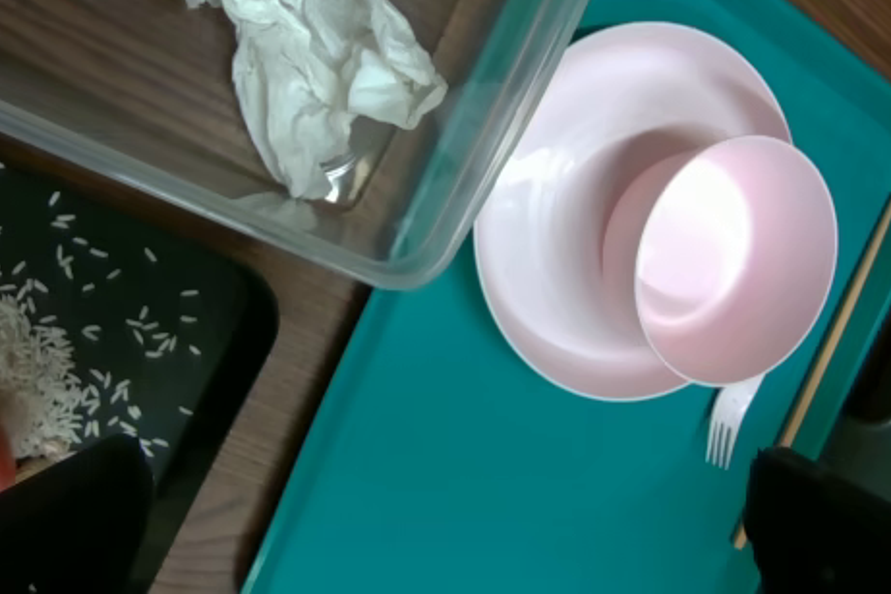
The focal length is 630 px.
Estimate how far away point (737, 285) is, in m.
0.35
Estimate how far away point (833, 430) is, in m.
0.41
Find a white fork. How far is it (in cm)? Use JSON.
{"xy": [733, 407], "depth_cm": 36.5}
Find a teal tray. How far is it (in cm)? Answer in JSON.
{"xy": [480, 484], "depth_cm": 32.8}
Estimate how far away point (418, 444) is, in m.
0.31
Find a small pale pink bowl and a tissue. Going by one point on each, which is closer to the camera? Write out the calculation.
Small pale pink bowl: pixel (725, 225), depth ~ 34.3 cm
Tissue: pixel (335, 64), depth ~ 25.8 cm
Compare the depths: 25.8 < 34.3
Answer: tissue
